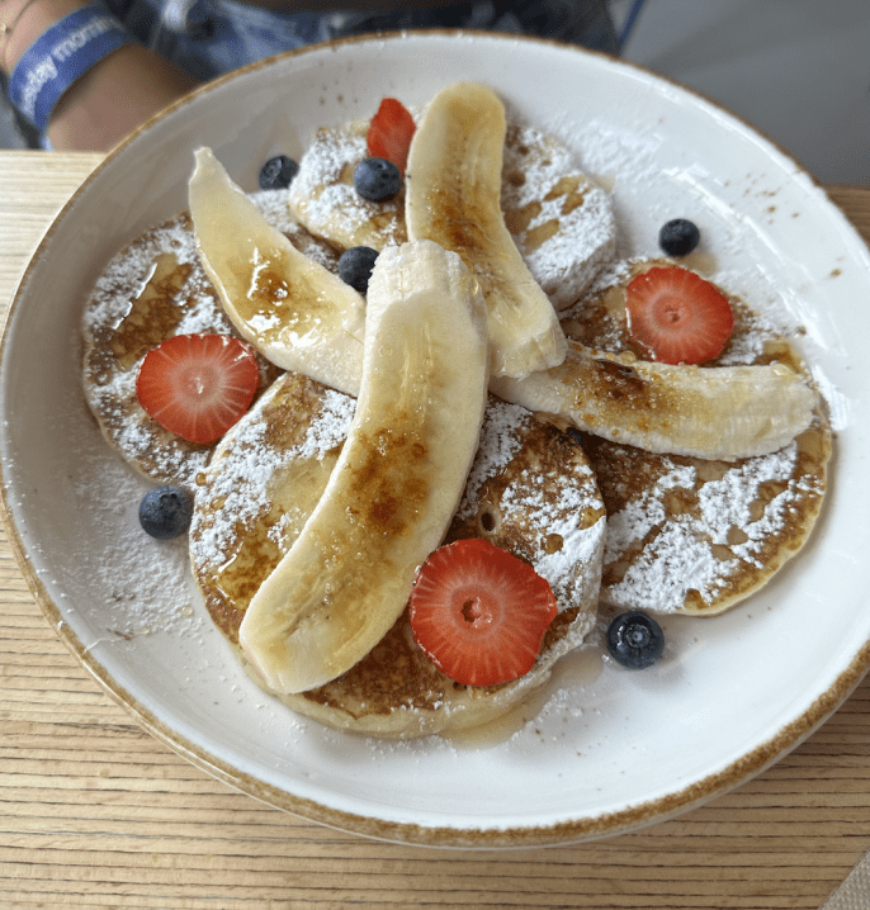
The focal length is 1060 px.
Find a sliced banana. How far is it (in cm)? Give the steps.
Position in the image: (383, 473)
Edges: (299, 690), (459, 260)
Apparent span = sqrt((459 - 299)**2 + (690 - 260)**2) = 459 px
Actual span ~ 11.6 cm
Distance from the camera = focal length * actual span / apparent span = 1060 * 11.6 / 459 = 26.8 cm
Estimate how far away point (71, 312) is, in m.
0.32
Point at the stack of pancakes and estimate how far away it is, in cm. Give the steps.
Position in the image: (514, 461)
Edges: (83, 335), (803, 543)
Apparent span = sqrt((803 - 83)**2 + (543 - 335)**2) = 749 px
Actual span ~ 20.7 cm
Distance from the camera = focal length * actual span / apparent span = 1060 * 20.7 / 749 = 29.3 cm
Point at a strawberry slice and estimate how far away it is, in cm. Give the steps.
Position in the image: (480, 612)
Edges: (435, 550), (525, 672)
Apparent span = sqrt((525 - 435)**2 + (672 - 550)**2) = 152 px
Actual span ~ 3.7 cm
Distance from the camera = focal length * actual span / apparent span = 1060 * 3.7 / 152 = 25.8 cm
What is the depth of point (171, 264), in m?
0.33
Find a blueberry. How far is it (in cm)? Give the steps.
Position in the image: (636, 640)
Edges: (615, 619), (655, 662)
Apparent span = sqrt((655 - 615)**2 + (662 - 619)**2) = 59 px
Actual span ~ 1.5 cm
Distance from the camera = focal length * actual span / apparent span = 1060 * 1.5 / 59 = 26.9 cm
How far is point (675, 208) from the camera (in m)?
0.35
